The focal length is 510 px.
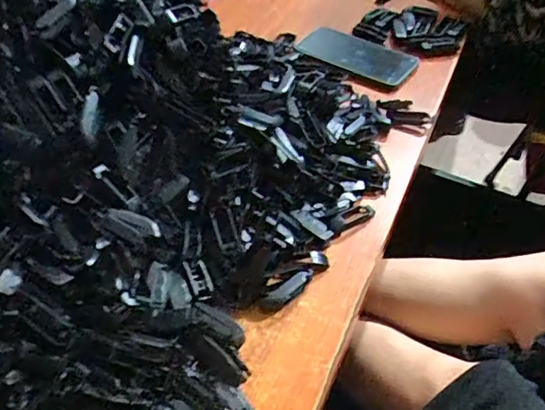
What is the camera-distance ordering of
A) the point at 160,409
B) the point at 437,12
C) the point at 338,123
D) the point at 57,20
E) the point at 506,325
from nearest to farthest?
1. the point at 160,409
2. the point at 57,20
3. the point at 506,325
4. the point at 338,123
5. the point at 437,12

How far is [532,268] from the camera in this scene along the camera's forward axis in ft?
1.657

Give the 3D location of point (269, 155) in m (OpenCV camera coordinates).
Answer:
(-0.003, -0.049, 0.502)

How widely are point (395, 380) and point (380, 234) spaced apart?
5.57 inches

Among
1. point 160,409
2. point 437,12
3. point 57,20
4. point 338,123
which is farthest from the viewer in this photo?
point 437,12

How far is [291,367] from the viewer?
16.18 inches

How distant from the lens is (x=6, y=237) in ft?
1.299

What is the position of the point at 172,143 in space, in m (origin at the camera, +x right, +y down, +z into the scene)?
(-0.093, -0.057, 0.471)

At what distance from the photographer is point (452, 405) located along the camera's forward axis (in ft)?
1.435

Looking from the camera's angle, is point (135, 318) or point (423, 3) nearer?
point (135, 318)

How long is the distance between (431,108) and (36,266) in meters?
0.484

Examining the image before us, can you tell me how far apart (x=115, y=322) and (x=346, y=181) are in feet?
0.888

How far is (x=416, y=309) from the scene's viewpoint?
54.4 centimetres

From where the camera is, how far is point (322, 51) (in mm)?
711

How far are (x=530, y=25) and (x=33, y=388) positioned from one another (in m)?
0.773

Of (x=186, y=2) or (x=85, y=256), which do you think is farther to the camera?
(x=186, y=2)

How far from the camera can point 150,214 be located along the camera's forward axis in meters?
0.441

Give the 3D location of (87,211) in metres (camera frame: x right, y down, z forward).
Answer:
(-0.154, 0.006, 0.422)

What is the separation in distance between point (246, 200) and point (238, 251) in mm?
53

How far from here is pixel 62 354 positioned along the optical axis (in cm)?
36.6

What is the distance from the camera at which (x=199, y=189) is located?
46.6 centimetres

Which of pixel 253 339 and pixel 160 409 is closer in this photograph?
pixel 160 409

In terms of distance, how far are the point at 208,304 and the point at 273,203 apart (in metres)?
0.118
